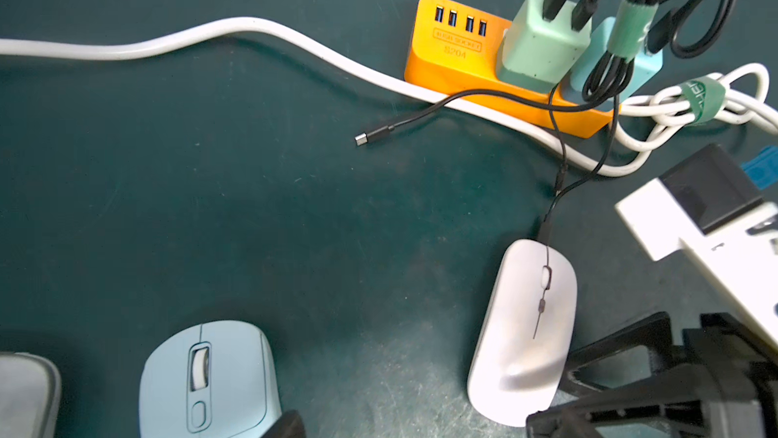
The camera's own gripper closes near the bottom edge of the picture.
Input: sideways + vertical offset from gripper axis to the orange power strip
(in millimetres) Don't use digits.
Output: Sixteen millimetres to the right / eighty-eight millimetres up
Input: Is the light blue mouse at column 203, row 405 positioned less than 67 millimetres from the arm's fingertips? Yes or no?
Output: No
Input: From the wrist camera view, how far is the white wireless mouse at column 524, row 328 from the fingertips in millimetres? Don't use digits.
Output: One hundred twenty-two millimetres
